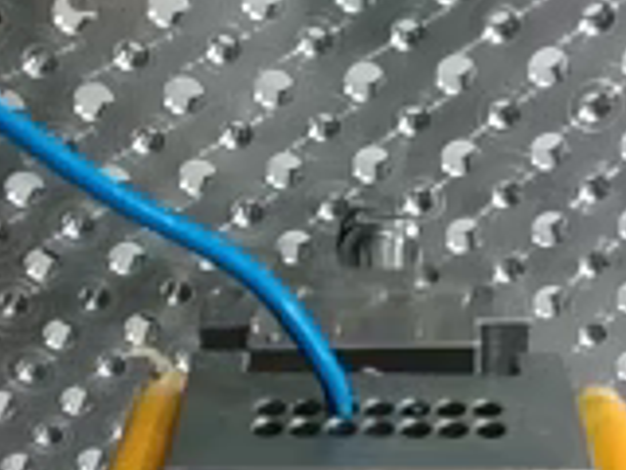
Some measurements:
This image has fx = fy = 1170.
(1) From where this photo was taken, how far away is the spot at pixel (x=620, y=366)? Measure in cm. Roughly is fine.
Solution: 30 cm
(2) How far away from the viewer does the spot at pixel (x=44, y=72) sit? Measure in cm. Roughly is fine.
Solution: 26 cm
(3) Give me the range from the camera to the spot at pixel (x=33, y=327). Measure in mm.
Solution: 288 mm
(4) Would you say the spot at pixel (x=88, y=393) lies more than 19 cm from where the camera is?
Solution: yes
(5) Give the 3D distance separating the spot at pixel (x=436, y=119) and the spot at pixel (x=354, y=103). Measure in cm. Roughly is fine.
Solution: 2 cm
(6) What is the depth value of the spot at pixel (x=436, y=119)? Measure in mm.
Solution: 264 mm
